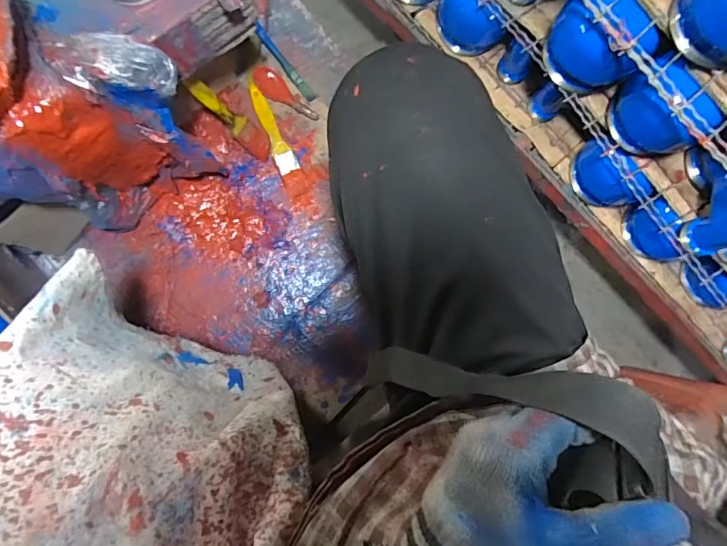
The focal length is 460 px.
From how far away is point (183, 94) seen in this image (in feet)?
1.99

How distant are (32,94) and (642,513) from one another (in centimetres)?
54.5

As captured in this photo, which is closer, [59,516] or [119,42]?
[59,516]

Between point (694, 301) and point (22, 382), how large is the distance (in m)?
0.74

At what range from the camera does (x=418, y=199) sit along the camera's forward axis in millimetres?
306

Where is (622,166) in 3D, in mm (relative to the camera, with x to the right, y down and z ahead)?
(288, -119, 510)

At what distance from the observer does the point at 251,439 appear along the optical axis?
382mm

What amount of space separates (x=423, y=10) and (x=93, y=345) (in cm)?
56.8

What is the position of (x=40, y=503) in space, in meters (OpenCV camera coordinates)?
(-0.193, 0.138, 0.273)

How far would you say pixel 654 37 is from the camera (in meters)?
0.42

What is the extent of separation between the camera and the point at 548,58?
1.614ft

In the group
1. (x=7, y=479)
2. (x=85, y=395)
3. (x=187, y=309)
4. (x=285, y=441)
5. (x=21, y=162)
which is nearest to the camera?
(x=7, y=479)

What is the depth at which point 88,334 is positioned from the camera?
0.38 metres

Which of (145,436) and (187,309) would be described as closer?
(145,436)

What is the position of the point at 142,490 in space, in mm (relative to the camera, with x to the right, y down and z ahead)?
(-144, 142, 298)

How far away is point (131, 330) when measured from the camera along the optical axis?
436mm

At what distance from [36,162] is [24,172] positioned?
0.079 feet

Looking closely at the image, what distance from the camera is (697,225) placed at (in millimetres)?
495

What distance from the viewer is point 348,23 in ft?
2.49

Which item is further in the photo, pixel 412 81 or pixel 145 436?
pixel 145 436

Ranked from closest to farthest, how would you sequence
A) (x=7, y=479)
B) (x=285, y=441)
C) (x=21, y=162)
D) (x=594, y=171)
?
(x=7, y=479) < (x=285, y=441) < (x=21, y=162) < (x=594, y=171)

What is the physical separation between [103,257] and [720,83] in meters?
0.77

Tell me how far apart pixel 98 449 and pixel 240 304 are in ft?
1.29
